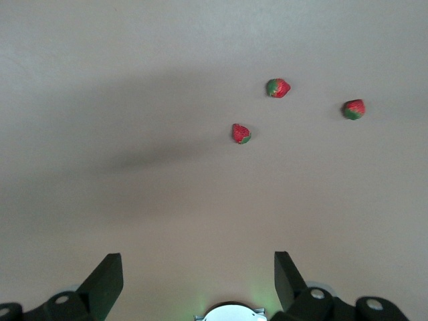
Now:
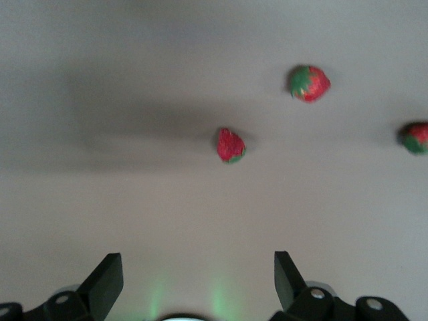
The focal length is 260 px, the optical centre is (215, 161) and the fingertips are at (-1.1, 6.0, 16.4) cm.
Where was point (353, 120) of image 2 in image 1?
[311, 105]
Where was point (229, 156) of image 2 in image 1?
[241, 138]
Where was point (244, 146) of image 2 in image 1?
[249, 131]
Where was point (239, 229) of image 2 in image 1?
[258, 202]
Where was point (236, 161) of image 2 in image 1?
[246, 142]
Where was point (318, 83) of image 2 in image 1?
[282, 85]
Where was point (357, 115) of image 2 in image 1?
[312, 102]
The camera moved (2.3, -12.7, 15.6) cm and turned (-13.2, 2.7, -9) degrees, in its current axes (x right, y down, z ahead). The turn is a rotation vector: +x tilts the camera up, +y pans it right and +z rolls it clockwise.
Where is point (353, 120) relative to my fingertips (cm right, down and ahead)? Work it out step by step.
In image 1: (311, 105)
Lens distortion: small
Corrected for the turn = (311, 105) rotated by (13.2, -2.7, 9) degrees = (317, 56)
Shift in y = 56 - 120 = -64 px
Pixels from centre = 56 - 161 = -105 px
Depth = (focal length · move down - pixels from centre · move ahead) / shift = (260 · (-12.7) - (-105) · 15.6) / (-64) = (-3302 - (-1638)) / (-64) = -1664 / (-64) = 26.0 cm
Right of the camera ≈ 14.0 cm
Down from the camera ≈ -4.2 cm
From the fingertips = (right, down, depth) - fingertips = (14.0, -4.2, 26.0) - (-1.1, 6.0, 16.4) = (15.1, -10.2, 9.6) cm
Between the fingers? no
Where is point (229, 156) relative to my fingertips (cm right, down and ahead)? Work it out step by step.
In image 1: (241, 138)
Lens distortion: small
Corrected for the turn = (241, 138) rotated by (13.2, -2.7, 9) degrees = (238, 79)
Shift in y = 79 - 156 = -77 px
Pixels from centre = 79 - 161 = -82 px
Depth = (focal length · move down - pixels from centre · move ahead) / shift = (260 · (-12.7) - (-82) · 15.6) / (-77) = (-3302 - (-1279.2)) / (-77) = -2022.8 / (-77) = 26.3 cm
Right of the camera = (x - centre x) · depth / focal length = (229 - 215) · 26.3 / 260 = 1.4 cm
Down from the camera = (y - centre y) · depth / focal length = (156 - 161) · 26.3 / 260 = -0.5 cm
From the fingertips = (right, down, depth) - fingertips = (1.4, -0.5, 26.3) - (-1.1, 6.0, 16.4) = (2.5, -6.5, 9.9) cm
Between the fingers? no
